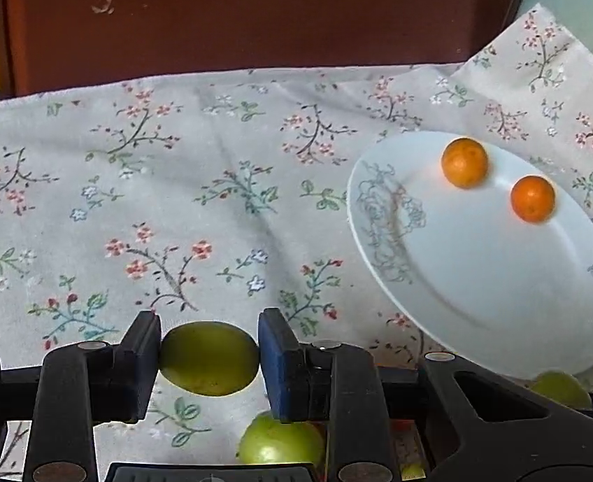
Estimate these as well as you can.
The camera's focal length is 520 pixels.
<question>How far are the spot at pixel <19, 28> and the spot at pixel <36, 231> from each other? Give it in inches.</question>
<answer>around 5.4 inches</answer>
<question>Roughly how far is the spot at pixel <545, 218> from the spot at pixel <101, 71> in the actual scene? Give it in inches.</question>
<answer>around 13.1 inches</answer>
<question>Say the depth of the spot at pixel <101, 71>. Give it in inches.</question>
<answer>around 12.8 inches</answer>
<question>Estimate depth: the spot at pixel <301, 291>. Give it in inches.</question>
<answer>around 10.7 inches</answer>
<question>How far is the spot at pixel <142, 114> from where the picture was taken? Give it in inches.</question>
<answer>around 12.9 inches</answer>
